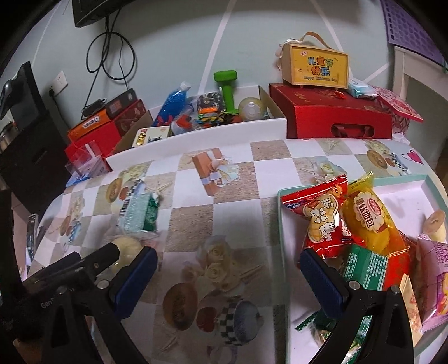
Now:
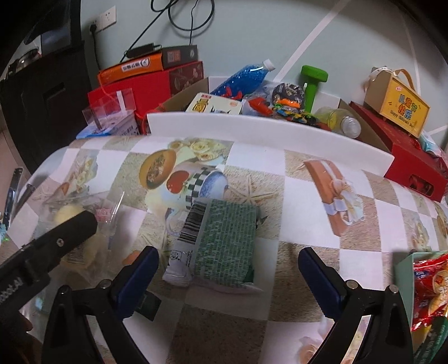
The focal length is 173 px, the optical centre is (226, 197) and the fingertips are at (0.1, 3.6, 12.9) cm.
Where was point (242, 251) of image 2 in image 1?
[141, 214]
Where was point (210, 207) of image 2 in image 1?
[131, 199]
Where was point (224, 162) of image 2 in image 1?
[144, 175]
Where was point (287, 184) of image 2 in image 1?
[177, 175]
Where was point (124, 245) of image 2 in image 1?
[102, 233]
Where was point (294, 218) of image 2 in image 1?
[181, 193]
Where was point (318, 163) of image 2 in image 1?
[203, 153]
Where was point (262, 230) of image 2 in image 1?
[162, 205]
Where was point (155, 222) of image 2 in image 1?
[115, 217]
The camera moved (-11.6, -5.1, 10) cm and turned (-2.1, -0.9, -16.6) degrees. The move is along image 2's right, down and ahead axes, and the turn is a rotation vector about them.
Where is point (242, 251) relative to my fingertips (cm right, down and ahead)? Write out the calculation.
Same point in image 1: (141, 214)
Lens distortion: too large to triangulate
Depth ≈ 10.3 cm
Right of the camera = (x − centre x) × depth ÷ focal length = (242 − 226) × 10.3 ÷ 173 = 1.0 cm
Down from the camera = (y − centre y) × depth ÷ focal length = (251 − 197) × 10.3 ÷ 173 = 3.2 cm
From the fingertips = (right, down, depth) − fingertips = (1.0, 3.2, 10.3) − (0.1, 3.6, 12.9) = (0.9, -0.4, -2.6) cm
If I closed now, would that point be between the fingertips? maybe
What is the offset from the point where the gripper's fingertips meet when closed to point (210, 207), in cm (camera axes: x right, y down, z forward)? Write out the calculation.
Same point in image 1: (131, 199)
Lens distortion: too large to triangulate
Depth ≈ 12.2 cm
Right of the camera = (x − centre x) × depth ÷ focal length = (210 − 226) × 12.2 ÷ 173 = -1.1 cm
Down from the camera = (y − centre y) × depth ÷ focal length = (207 − 197) × 12.2 ÷ 173 = 0.7 cm
From the fingertips = (right, down, depth) − fingertips = (-1.1, 0.7, 12.2) − (0.1, 3.6, 12.9) = (-1.2, -2.9, -0.7) cm
If I closed now, would that point be between the fingertips? no
